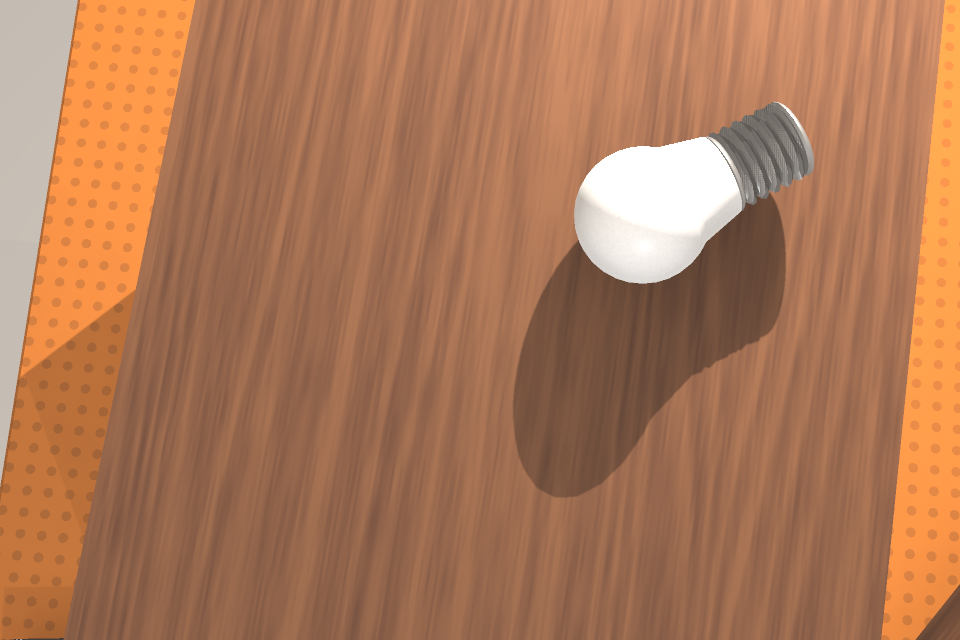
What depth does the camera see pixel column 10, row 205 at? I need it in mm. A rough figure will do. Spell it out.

one thousand five hundred fourteen millimetres

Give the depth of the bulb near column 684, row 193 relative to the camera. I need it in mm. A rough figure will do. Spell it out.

four hundred thirty-seven millimetres

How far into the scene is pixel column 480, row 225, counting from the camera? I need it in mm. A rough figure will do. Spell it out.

four hundred seventy-six millimetres

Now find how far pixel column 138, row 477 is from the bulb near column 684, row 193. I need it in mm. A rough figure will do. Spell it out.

one hundred eighty-eight millimetres

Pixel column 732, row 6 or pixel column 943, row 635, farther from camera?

pixel column 943, row 635

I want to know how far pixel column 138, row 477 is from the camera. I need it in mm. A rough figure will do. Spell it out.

four hundred sixty millimetres

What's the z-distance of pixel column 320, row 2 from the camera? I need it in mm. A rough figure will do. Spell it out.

four hundred ninety-one millimetres

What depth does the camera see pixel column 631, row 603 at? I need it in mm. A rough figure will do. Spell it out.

four hundred fifty-two millimetres

